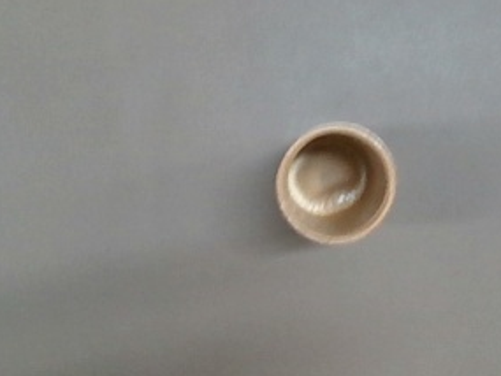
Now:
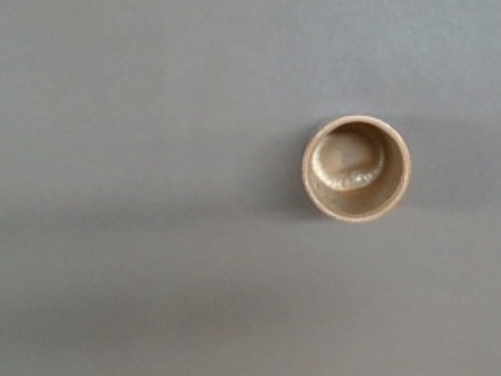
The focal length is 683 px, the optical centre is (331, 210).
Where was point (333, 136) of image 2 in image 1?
[307, 154]
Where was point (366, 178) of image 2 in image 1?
[349, 198]
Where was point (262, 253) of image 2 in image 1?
[247, 293]
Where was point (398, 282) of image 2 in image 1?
[397, 306]
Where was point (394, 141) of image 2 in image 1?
[374, 151]
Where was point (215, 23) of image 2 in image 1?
[168, 51]
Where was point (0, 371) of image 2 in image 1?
out of view
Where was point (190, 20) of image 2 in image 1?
[141, 50]
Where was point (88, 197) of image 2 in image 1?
[50, 254]
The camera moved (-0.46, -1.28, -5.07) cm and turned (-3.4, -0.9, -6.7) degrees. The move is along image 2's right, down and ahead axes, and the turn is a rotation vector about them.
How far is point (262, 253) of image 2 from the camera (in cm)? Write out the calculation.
Same point in image 1: (247, 293)
Lens distortion: small
Corrected for the turn = (247, 293) rotated by (3.4, 0.9, 6.7) degrees = (252, 242)
Shift in y = 242 - 253 = -11 px
Pixels from centre = 242 - 210 = 32 px
Depth = (focal length · move down - pixels from centre · move ahead) / shift = (683 · (-1.28) - 32 · (-5.07)) / (-11) = (-874.24 - (-162.24)) / (-11) = -712 / (-11) = 64.7 cm
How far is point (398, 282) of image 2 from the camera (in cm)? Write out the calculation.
Same point in image 1: (397, 306)
Lens distortion: small
Corrected for the turn = (397, 306) rotated by (3.4, 0.9, 6.7) degrees = (398, 273)
Shift in y = 273 - 282 = -9 px, too small to triangulate
Depth ≈ 65.2 cm
